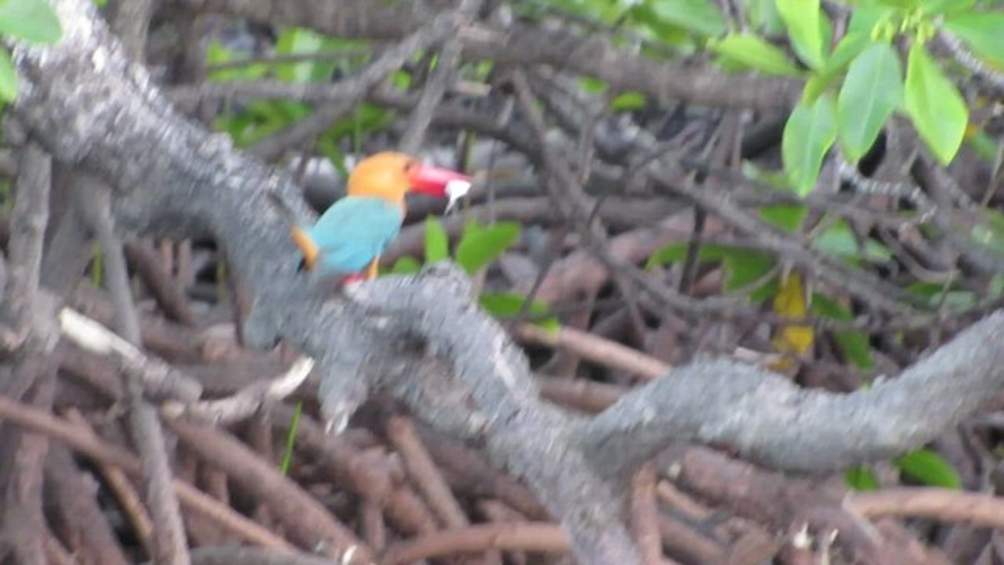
Hey, how wide's the green leaf located at x=934, y=105? Use feet. Leave out the unit.

0.2

How long do you think the green leaf located at x=934, y=105 is? Use feet. Leave out the unit.

0.5

need distance the green leaf located at x=934, y=105 to the bird located at x=371, y=214
Use feet. Leave out the unit.

2.3

